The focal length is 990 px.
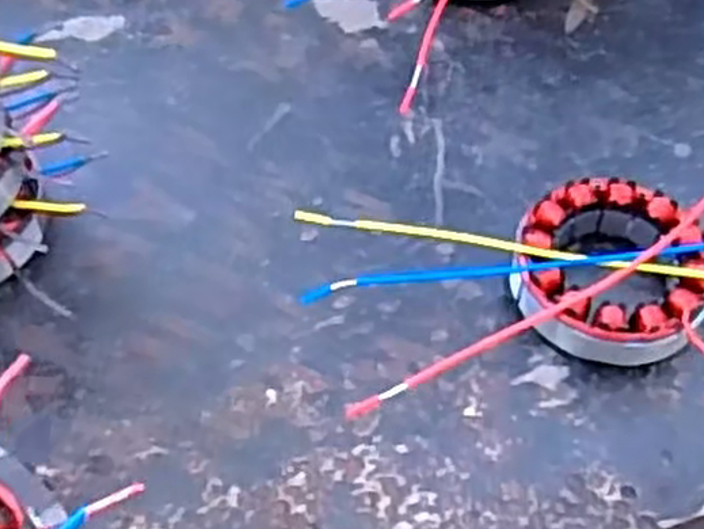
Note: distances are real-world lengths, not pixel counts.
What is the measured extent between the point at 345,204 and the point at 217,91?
9.7cm

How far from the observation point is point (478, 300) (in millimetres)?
443

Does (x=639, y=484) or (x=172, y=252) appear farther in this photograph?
(x=172, y=252)

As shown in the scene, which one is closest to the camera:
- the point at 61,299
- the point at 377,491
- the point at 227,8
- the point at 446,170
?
the point at 377,491

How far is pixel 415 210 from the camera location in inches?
18.74

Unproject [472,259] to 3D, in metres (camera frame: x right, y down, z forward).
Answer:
(0.056, -0.002, 0.456)

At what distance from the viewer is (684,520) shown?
1.268 feet

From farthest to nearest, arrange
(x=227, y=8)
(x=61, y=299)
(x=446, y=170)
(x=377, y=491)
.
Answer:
(x=227, y=8) → (x=446, y=170) → (x=61, y=299) → (x=377, y=491)

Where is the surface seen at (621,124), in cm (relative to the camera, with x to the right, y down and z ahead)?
(14.2, -7.4, 50.9)

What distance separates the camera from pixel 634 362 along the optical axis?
1.364 ft

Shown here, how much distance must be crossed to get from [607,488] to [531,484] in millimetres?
30

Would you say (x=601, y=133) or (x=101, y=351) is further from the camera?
(x=601, y=133)

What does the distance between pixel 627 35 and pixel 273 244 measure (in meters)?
0.246

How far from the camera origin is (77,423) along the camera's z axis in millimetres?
405

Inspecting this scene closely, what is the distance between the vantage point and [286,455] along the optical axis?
40.0 cm

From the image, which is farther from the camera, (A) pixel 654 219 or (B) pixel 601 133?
(B) pixel 601 133

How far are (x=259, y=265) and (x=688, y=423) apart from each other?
0.199 metres

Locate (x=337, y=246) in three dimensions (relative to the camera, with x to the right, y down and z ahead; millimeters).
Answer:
(-7, -9, 463)

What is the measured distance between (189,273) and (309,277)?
0.054 m

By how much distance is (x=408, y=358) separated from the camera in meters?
0.427

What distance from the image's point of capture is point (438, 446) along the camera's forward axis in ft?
1.321

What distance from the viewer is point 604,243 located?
46.1 centimetres

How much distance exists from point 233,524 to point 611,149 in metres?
0.263
